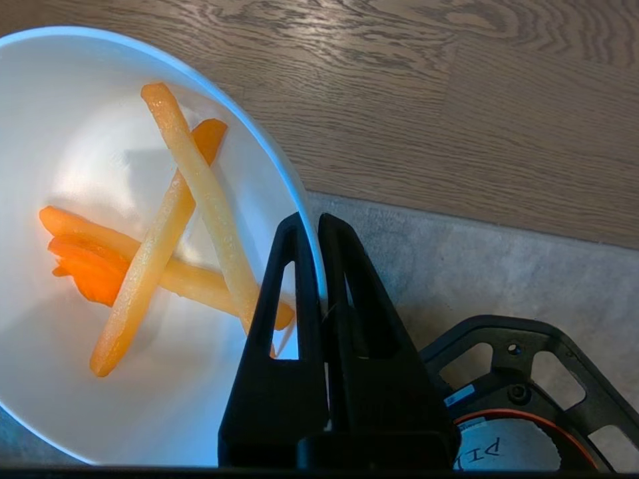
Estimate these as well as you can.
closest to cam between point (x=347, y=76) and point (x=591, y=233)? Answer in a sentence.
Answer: It looks like point (x=347, y=76) is nearer.
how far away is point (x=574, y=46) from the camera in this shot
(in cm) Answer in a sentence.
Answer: I'd say 66.4 centimetres.
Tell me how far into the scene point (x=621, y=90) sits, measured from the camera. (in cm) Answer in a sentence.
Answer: The camera is 69.3 centimetres from point (x=621, y=90).
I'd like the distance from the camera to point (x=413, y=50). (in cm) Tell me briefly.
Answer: Looks like 64.5 centimetres.
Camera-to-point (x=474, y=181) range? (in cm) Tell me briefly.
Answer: Roughly 72.0 centimetres.
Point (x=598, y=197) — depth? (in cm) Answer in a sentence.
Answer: It's roughly 74.9 centimetres from the lens.
